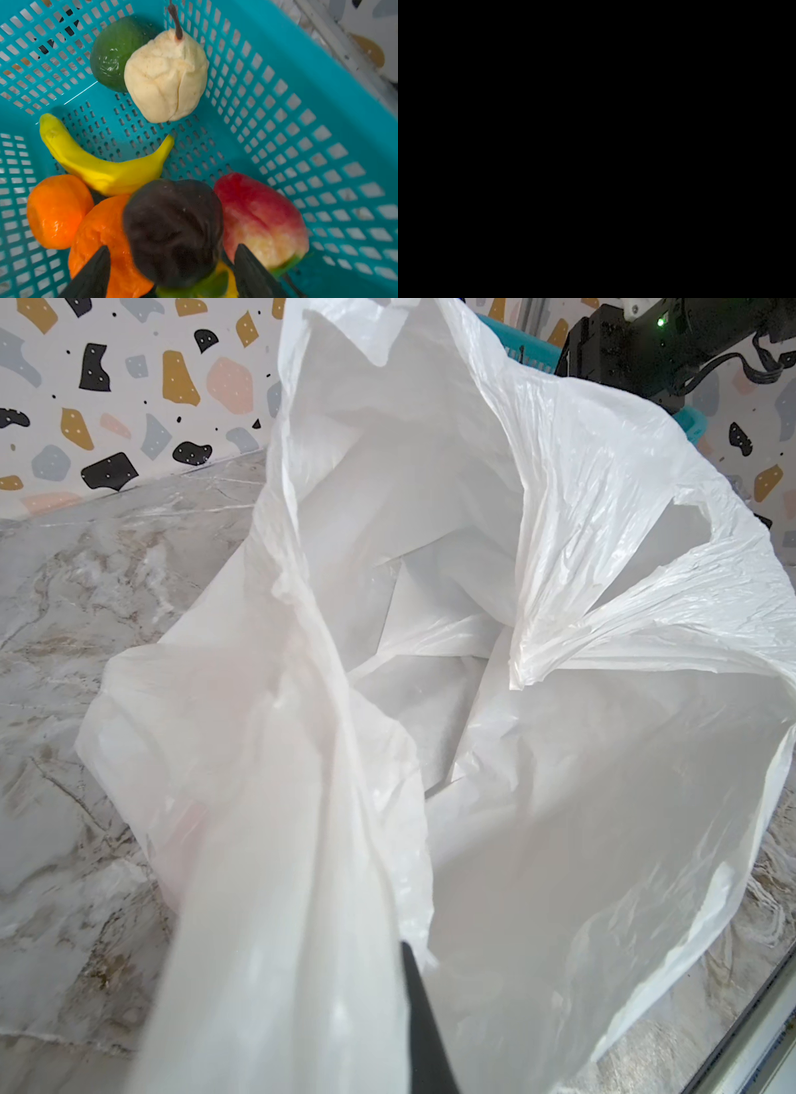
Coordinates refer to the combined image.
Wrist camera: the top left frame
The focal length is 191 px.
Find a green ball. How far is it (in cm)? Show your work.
Pixel: (114, 51)
Endpoints: (101, 83), (138, 16)
Size in pixels = sqrt((138 - 101)^2 + (83 - 16)^2) = 77 px
Real size ≈ 7.2 cm
Distance = focal length * real size / size in pixels = 191 * 7.2 / 77 = 17.9 cm
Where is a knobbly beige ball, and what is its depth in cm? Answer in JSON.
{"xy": [167, 75], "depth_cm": 13.8}
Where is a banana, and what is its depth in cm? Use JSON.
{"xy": [98, 168], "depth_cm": 17.2}
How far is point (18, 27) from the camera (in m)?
0.17
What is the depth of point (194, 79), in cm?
14.5
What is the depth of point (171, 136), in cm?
19.2
